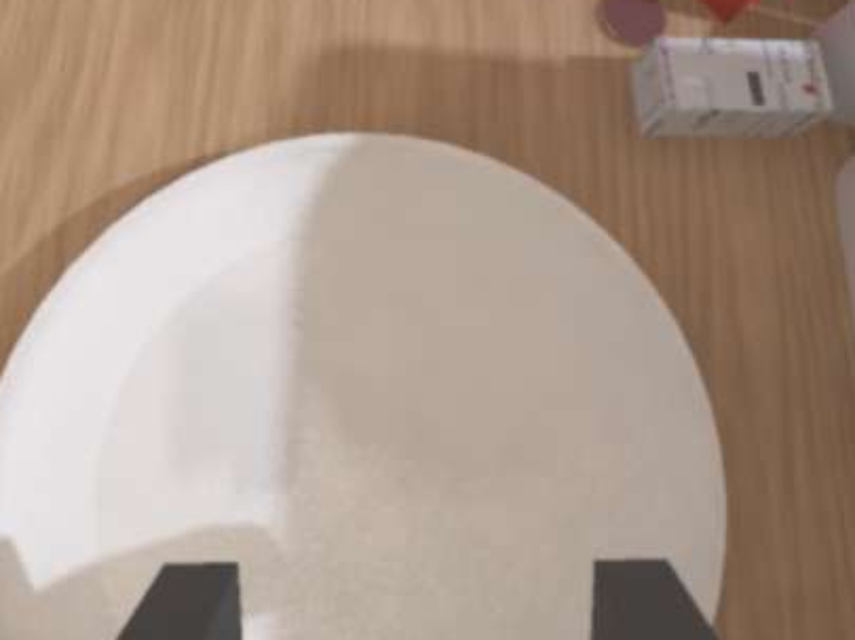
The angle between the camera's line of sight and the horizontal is 75 deg.
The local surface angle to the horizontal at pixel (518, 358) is 0 deg.
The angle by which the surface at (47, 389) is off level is 32 deg.
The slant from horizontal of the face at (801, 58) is 0 deg.
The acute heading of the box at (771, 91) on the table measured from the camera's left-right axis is 5 deg.
